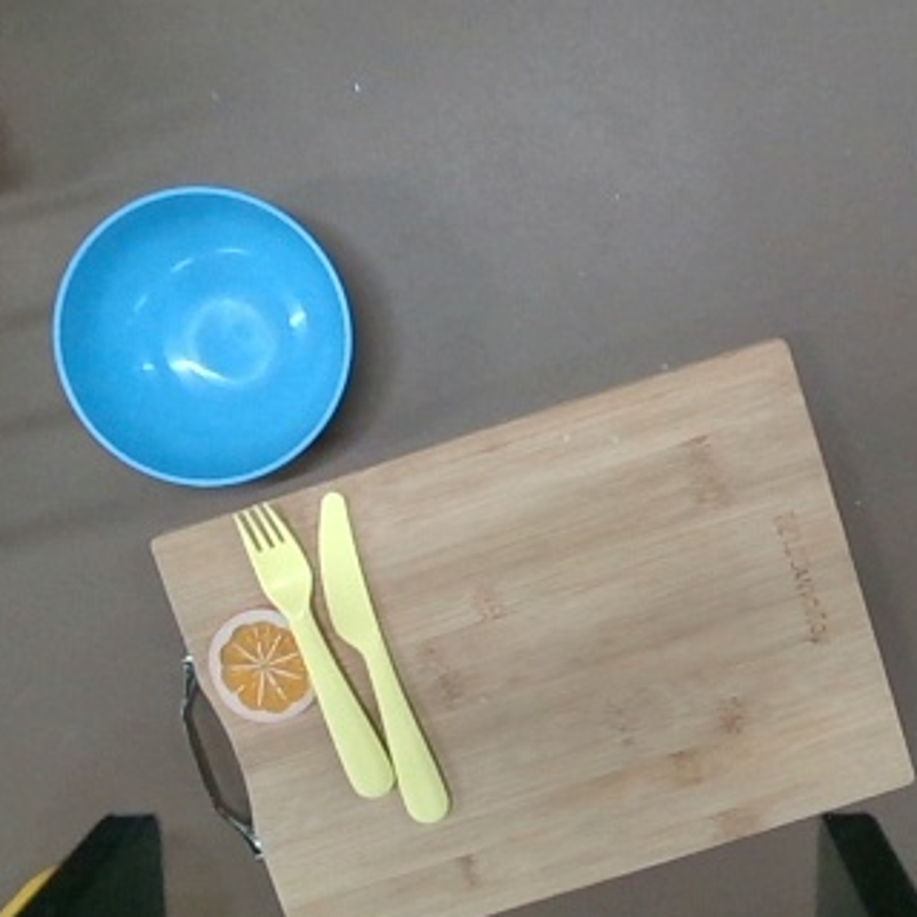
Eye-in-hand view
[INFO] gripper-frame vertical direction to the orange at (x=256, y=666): down
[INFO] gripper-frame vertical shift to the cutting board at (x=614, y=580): down: 5.0 centimetres
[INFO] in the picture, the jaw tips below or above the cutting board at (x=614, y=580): below
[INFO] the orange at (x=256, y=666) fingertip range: 41.2 centimetres
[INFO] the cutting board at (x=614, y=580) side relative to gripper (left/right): right
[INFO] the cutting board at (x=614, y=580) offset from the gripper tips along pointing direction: 38.1 centimetres
